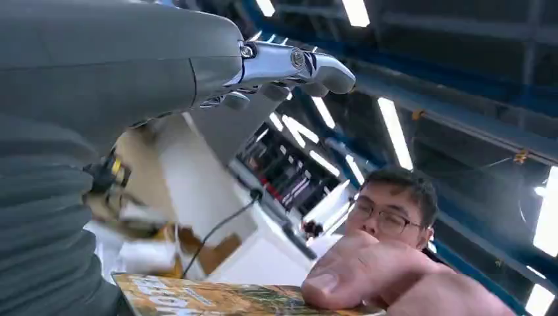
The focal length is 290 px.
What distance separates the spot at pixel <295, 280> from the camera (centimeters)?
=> around 49.3 centimeters
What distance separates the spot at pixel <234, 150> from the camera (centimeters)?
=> around 52.7 centimeters
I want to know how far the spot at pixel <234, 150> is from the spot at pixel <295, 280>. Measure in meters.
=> around 0.253 meters
